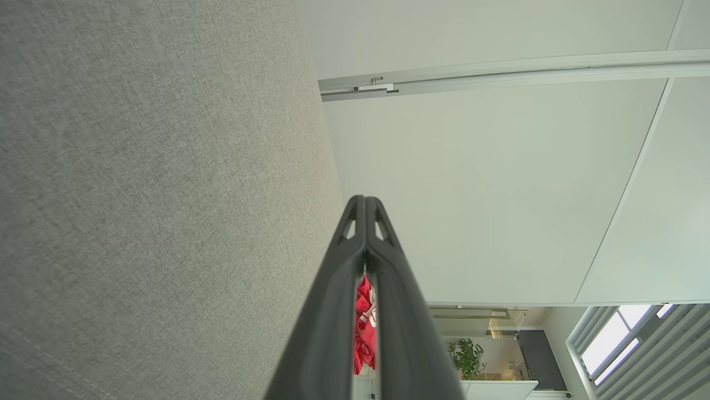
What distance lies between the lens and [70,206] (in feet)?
0.382

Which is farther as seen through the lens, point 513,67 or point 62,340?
point 513,67

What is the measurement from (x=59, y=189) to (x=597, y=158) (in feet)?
3.626

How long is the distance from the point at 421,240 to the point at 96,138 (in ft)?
3.270

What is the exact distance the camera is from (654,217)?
874 millimetres

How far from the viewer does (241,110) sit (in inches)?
8.79

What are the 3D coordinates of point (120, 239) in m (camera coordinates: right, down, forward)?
(-0.124, 0.027, 0.137)

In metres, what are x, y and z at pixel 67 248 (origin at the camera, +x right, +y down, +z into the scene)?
(-0.132, 0.028, 0.117)

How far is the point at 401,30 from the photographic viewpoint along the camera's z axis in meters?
0.658

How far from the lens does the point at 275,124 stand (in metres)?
0.276

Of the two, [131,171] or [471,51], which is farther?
[471,51]

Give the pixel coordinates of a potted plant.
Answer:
[467, 358]

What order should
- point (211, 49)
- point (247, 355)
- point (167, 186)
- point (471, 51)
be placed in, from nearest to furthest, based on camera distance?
1. point (167, 186)
2. point (211, 49)
3. point (247, 355)
4. point (471, 51)

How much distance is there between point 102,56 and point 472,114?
31.39 inches

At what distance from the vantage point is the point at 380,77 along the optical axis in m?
0.724

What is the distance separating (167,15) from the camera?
0.515 feet

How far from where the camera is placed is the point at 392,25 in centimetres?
65.4

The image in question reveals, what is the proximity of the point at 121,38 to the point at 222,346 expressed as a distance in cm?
21.7
